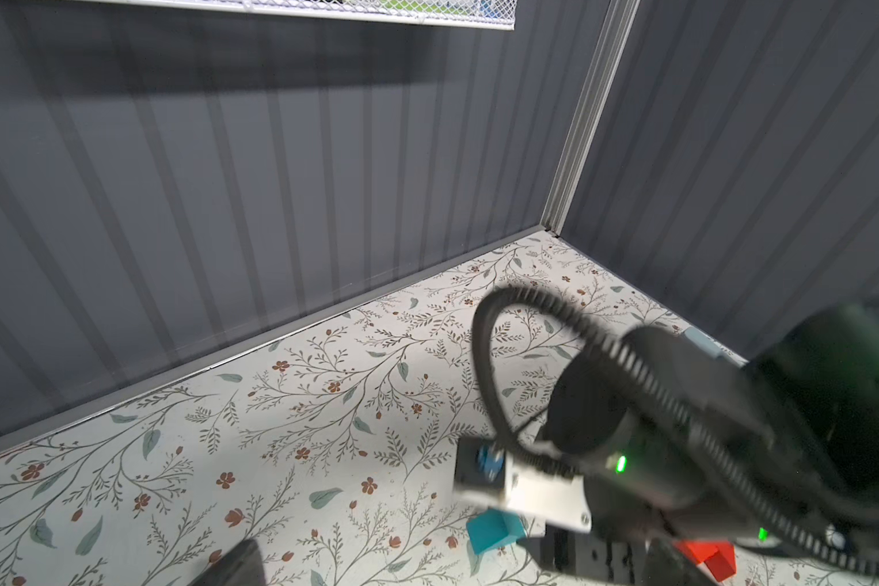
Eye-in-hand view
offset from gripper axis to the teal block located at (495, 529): 1.7 in to the right; 9.5 in down.
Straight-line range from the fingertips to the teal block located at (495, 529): 12.4 in.
